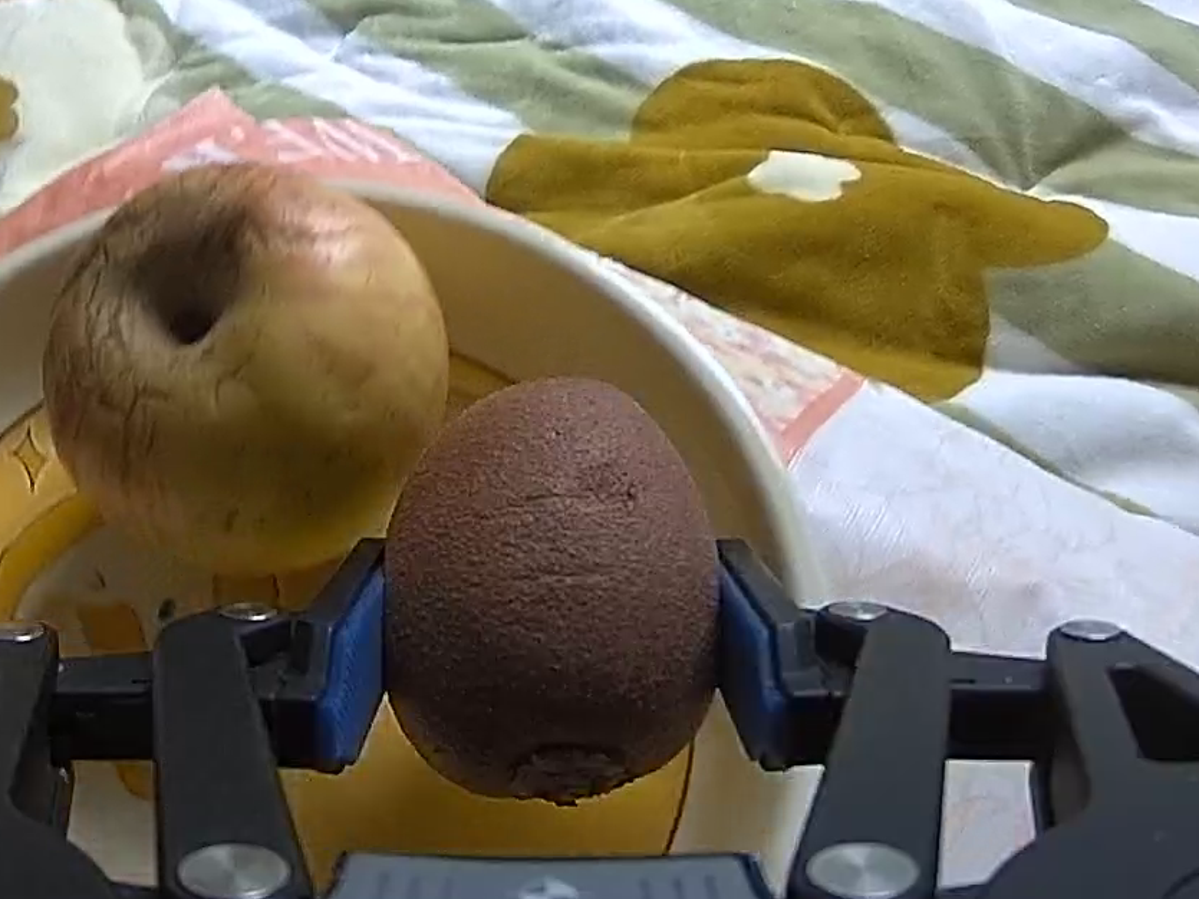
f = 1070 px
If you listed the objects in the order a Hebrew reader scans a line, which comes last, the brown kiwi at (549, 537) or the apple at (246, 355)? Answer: the apple
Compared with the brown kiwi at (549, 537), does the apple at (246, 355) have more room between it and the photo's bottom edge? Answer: yes
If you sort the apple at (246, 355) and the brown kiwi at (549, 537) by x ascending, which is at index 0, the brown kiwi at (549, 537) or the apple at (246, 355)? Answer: the apple
